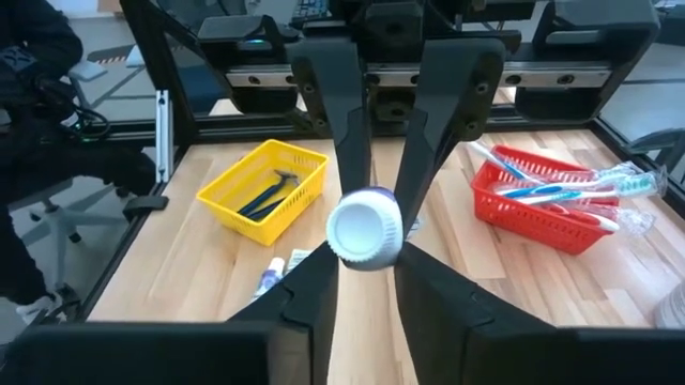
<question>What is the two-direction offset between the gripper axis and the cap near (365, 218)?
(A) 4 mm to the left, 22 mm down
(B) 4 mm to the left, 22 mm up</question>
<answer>B</answer>
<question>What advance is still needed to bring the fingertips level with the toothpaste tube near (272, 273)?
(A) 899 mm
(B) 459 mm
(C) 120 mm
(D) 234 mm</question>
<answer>D</answer>
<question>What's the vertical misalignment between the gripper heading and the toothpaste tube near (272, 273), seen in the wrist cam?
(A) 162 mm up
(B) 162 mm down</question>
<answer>B</answer>
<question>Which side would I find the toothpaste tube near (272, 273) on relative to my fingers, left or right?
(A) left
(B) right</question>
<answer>A</answer>
